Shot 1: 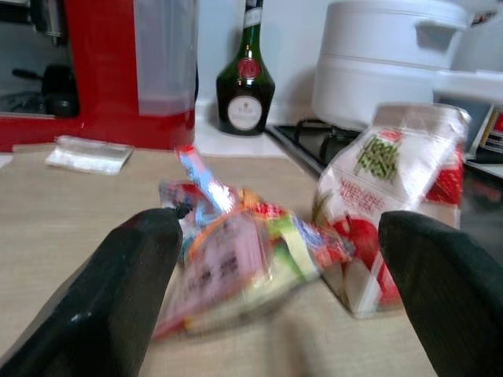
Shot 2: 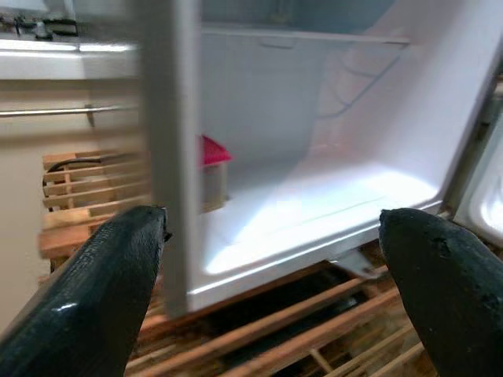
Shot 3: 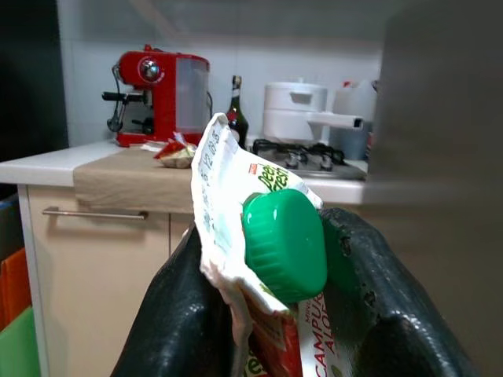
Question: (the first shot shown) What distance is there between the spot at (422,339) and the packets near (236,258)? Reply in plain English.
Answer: That's roughly 0.084 metres.

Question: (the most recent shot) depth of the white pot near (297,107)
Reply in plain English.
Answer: It's about 0.882 metres away.

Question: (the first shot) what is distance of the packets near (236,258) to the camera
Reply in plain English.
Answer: Its depth is about 0.147 metres.

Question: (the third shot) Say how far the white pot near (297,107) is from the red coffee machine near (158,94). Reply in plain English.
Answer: It's about 0.397 metres.

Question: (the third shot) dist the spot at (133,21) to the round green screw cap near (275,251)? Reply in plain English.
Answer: approx 1.180 metres

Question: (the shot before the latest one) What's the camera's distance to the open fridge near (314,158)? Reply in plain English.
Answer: Somewhere near 0.479 metres.

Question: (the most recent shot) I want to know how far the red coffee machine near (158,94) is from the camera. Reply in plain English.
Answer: Depth: 0.899 metres.

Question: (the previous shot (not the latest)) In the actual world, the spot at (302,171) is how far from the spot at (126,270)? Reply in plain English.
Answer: Looks like 0.379 metres.

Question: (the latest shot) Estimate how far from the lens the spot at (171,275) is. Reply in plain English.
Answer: The depth is 0.063 metres.

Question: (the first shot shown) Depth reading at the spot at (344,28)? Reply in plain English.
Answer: Roughly 0.425 metres from the viewpoint.

